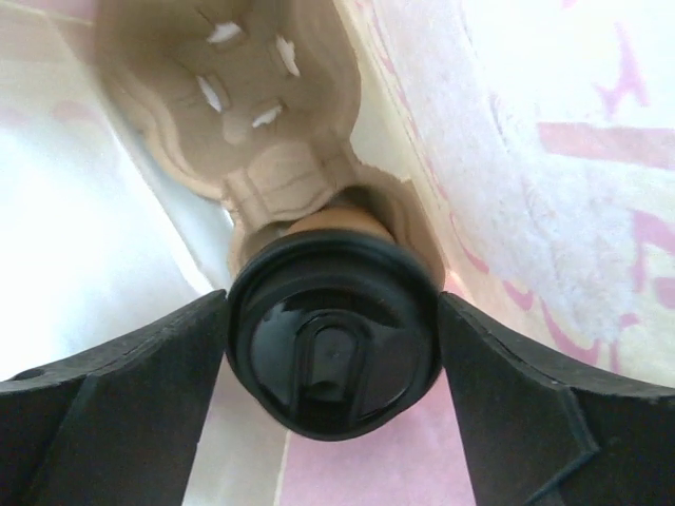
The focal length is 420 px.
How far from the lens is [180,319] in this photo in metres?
0.113

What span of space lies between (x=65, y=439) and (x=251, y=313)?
0.076 m

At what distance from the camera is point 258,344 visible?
0.464 ft

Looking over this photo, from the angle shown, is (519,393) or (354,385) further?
(354,385)

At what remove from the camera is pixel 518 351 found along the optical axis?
0.294 feet

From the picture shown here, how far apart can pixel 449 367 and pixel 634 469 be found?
79 mm

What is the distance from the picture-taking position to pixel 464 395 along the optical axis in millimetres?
113

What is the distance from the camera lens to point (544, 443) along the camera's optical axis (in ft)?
0.221

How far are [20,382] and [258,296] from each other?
0.074 meters

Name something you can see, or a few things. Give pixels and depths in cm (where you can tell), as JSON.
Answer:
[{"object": "takeout coffee", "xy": [332, 348], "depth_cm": 14.2}, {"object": "pulp cup carrier", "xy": [236, 94]}]

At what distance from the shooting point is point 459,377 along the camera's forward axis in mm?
118

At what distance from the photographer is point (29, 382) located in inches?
2.71

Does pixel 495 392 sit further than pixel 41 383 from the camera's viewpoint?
Yes

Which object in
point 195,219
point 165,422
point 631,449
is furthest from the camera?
point 195,219

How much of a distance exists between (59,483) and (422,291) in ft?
0.362

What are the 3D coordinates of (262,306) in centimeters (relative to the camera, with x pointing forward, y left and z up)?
(13.7, 2.8, -1.8)

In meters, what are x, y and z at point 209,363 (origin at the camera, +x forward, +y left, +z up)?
(0.128, 0.042, -0.035)

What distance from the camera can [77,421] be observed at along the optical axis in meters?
0.066
